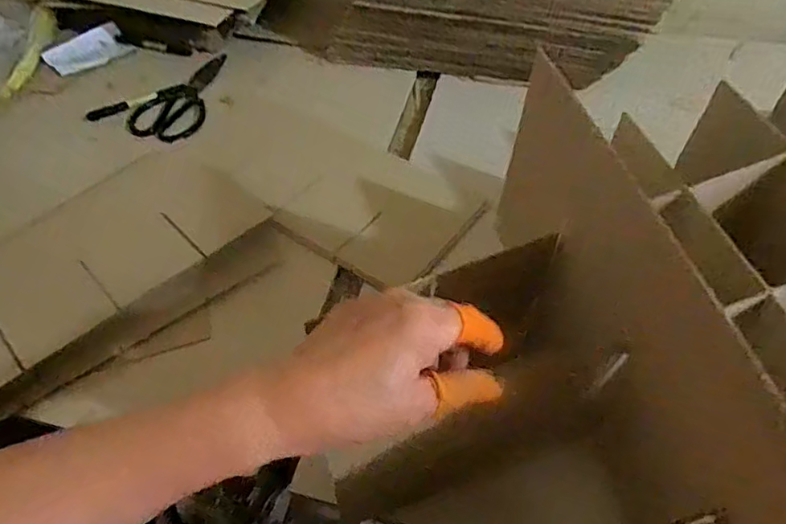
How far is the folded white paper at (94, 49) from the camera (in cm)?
80.1
